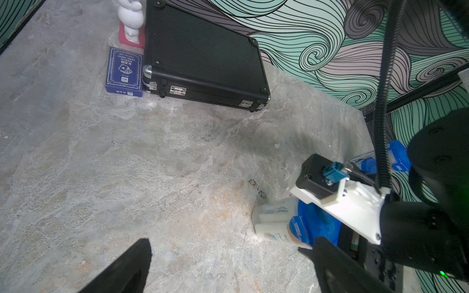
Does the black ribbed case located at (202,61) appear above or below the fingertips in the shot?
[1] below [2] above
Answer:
2
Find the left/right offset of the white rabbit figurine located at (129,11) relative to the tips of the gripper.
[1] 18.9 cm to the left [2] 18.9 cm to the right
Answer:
1
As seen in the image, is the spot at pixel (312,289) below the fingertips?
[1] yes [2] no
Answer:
1
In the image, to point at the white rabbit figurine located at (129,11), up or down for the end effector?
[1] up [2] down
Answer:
1
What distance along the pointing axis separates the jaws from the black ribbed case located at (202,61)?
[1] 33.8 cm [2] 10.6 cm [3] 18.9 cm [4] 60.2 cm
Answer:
1
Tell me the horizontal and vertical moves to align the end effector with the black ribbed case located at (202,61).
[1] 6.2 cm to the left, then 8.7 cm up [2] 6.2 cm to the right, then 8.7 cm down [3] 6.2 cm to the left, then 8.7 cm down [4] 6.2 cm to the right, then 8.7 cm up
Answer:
1
